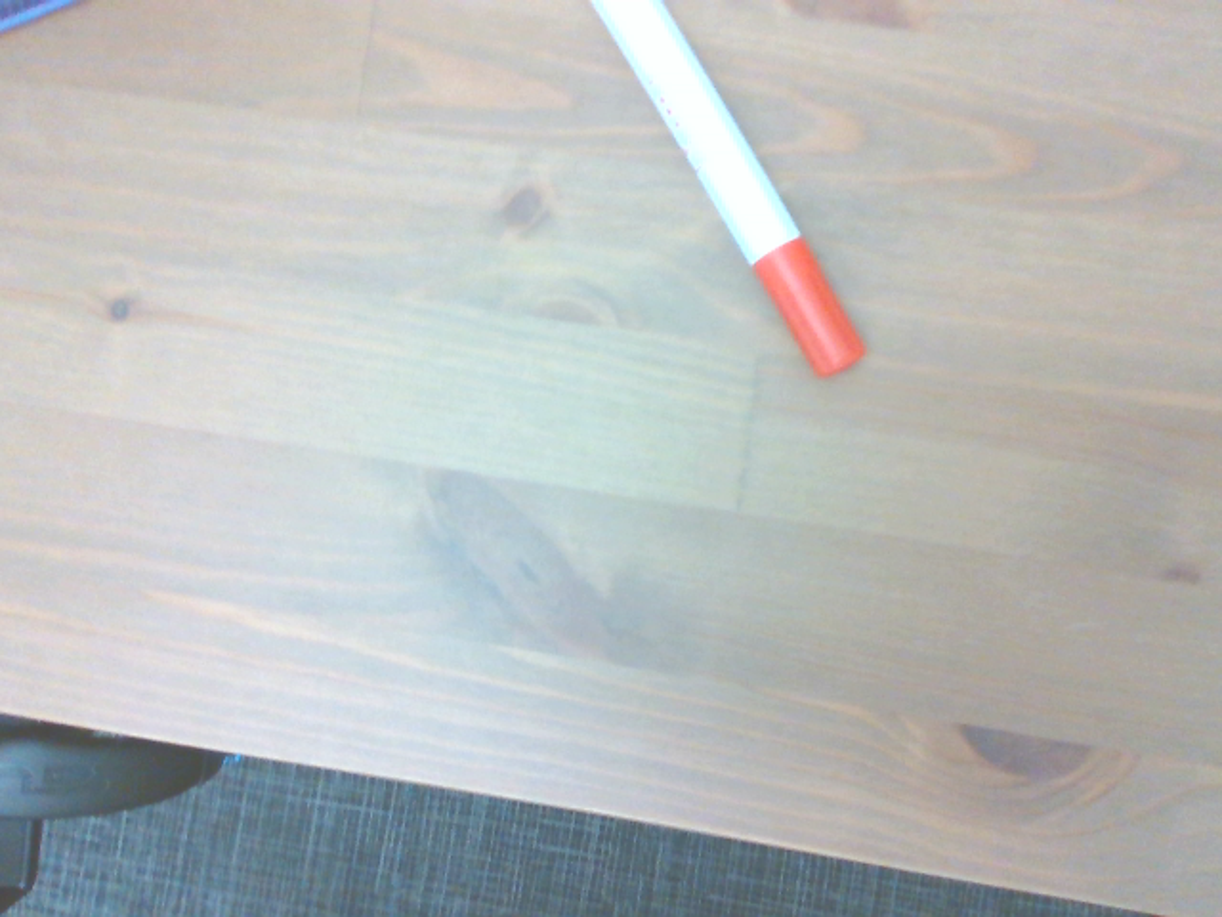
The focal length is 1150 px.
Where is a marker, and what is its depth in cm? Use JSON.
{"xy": [732, 180], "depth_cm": 30.5}
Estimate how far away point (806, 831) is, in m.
0.308
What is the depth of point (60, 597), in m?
0.322
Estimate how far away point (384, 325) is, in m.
0.320
